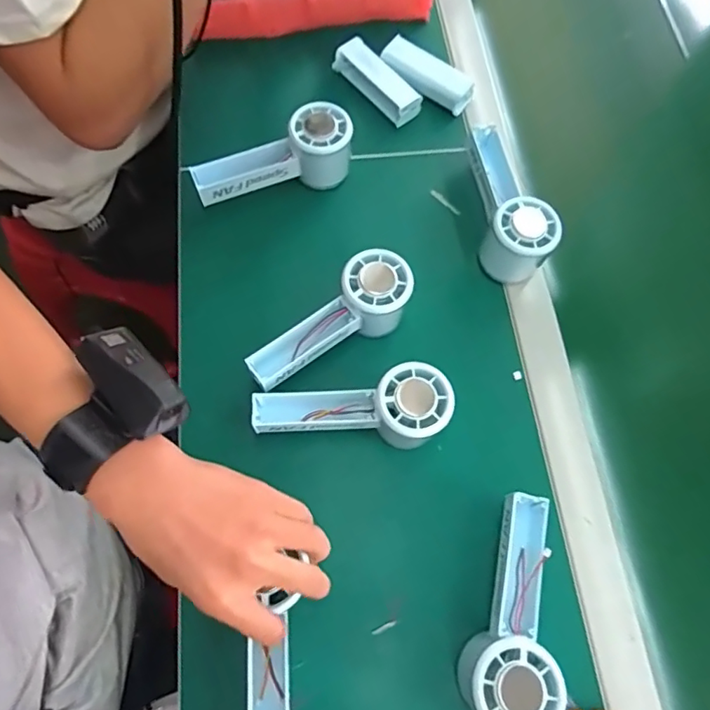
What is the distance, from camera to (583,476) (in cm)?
46.0

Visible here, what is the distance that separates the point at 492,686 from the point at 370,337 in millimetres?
271

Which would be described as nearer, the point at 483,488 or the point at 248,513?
the point at 248,513

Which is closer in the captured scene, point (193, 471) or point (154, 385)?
point (154, 385)

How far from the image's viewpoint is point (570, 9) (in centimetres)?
174.1

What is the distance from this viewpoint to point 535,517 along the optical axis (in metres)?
0.407

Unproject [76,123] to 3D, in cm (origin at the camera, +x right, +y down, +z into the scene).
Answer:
(-23.1, -19.2, 44.8)

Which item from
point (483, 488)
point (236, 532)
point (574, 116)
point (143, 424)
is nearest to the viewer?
point (143, 424)

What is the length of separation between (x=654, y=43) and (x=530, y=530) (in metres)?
1.923

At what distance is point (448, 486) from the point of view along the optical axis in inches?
17.34

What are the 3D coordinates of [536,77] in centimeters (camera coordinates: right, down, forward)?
(64.2, -98.2, 191.0)

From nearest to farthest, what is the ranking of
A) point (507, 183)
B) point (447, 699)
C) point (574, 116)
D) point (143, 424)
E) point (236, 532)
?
1. point (143, 424)
2. point (236, 532)
3. point (447, 699)
4. point (507, 183)
5. point (574, 116)

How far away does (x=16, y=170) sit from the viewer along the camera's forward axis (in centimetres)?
59.6

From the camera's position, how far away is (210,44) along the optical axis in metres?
0.597

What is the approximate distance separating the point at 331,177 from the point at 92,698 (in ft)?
1.557

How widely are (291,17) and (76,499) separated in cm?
53.8

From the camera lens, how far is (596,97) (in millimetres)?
1879

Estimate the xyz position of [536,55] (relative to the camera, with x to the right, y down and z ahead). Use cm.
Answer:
(62.8, -103.9, 186.9)

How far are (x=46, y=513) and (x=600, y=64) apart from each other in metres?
2.063

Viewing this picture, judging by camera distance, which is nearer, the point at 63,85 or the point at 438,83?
the point at 63,85

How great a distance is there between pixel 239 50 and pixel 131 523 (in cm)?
53.0

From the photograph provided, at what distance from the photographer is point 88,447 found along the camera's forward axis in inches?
11.70

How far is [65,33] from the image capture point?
39.8cm
